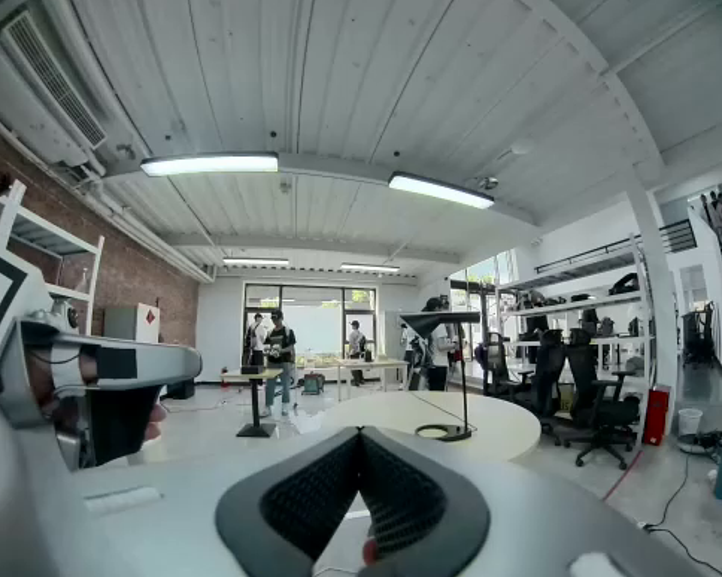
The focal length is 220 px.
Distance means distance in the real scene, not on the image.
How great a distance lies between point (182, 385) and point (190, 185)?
9.580 ft

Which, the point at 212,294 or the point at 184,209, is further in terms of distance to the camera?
the point at 212,294

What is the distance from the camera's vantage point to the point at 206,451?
4.516 feet

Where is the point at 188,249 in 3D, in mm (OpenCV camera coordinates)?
(-2839, -717, 3235)

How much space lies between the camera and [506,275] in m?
5.05

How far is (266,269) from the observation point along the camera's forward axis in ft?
13.81

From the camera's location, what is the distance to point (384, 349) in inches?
161.66

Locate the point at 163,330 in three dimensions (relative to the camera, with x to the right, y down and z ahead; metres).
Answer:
(-3.120, 0.562, 2.843)

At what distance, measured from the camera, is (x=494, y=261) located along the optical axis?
5055 millimetres

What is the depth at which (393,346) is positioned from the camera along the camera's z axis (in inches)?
163.00

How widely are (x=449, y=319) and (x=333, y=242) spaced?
2.86 m

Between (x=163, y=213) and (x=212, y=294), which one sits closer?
(x=163, y=213)

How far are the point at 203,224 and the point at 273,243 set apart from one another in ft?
3.25

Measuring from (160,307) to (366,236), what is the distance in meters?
3.36

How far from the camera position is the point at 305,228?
299.3 cm

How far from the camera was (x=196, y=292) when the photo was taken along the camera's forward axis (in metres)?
3.92

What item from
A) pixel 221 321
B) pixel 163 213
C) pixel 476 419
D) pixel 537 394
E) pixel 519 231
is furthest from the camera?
pixel 221 321

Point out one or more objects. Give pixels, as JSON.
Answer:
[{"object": "lamp", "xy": [461, 371]}]
